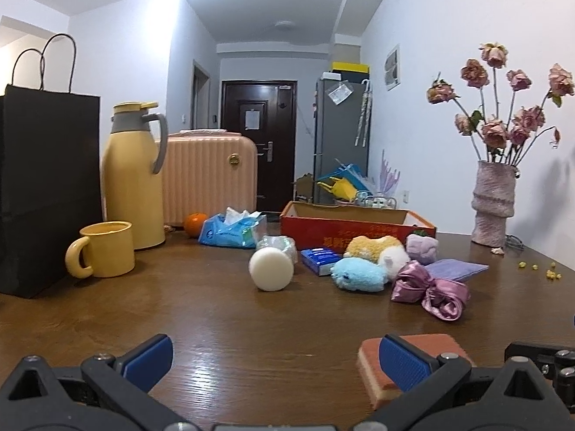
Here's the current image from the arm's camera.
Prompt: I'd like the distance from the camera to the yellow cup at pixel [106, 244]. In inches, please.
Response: 18.9 inches or so.

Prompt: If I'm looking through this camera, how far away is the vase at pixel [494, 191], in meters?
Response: I'd say 0.736 meters.

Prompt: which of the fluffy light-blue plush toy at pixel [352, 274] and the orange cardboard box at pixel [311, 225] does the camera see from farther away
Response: The orange cardboard box is further away.

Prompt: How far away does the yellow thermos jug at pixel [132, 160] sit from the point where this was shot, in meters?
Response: Estimated at 0.585 meters.

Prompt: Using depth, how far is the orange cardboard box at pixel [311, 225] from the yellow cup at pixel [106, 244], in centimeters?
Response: Approximately 39.2 centimeters.

